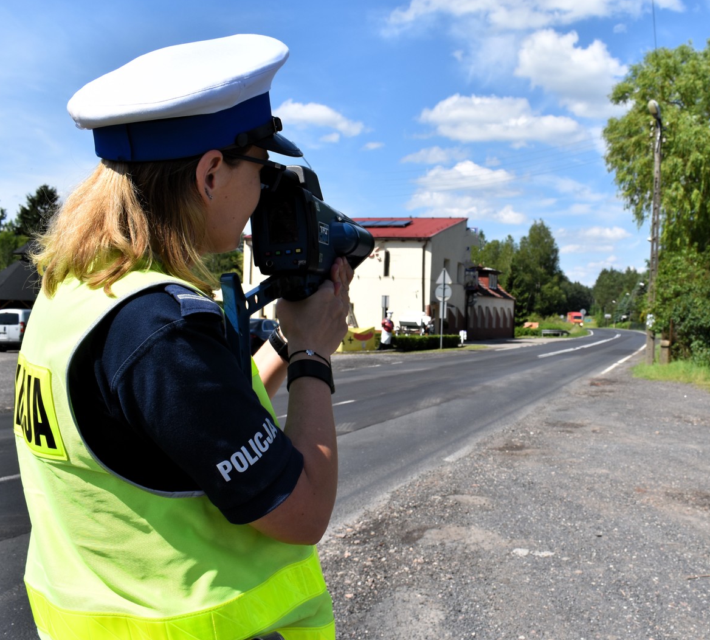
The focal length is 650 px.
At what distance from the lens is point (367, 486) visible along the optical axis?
604 cm

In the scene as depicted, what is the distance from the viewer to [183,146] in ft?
3.64

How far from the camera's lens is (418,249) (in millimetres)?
40493

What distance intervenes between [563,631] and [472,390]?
10831mm

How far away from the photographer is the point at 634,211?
24.2 metres

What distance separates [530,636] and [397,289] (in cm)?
3803

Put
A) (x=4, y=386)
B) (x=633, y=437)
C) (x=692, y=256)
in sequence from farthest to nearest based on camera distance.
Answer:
(x=692, y=256), (x=4, y=386), (x=633, y=437)

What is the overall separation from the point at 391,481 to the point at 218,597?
532cm

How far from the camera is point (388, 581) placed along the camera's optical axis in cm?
371

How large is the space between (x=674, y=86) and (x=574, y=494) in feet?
75.2

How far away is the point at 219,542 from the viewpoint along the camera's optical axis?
1.04 meters

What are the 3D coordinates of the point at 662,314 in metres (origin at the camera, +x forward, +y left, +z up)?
(18.36, -8.61, 0.16)

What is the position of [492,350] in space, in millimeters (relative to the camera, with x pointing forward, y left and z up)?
(33566, -7016, -1540)

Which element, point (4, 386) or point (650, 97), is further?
point (650, 97)

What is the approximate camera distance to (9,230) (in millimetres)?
68567

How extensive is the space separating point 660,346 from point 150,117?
779 inches

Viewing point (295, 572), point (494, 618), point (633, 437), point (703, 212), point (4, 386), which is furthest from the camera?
point (703, 212)

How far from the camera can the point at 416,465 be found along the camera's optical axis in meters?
6.90

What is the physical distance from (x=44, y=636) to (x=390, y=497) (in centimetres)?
448

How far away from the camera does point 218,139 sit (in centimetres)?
113

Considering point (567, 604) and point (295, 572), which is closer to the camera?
point (295, 572)

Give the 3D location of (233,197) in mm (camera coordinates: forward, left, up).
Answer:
(1207, 225, 226)
